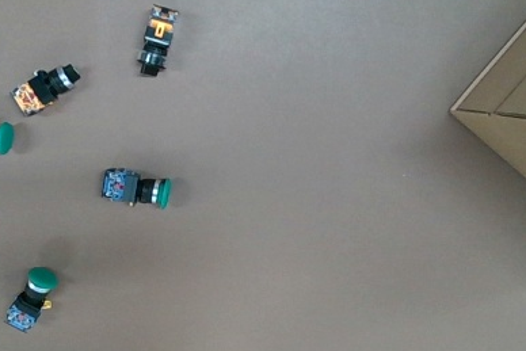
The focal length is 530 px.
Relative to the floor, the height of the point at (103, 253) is zero centimetres.
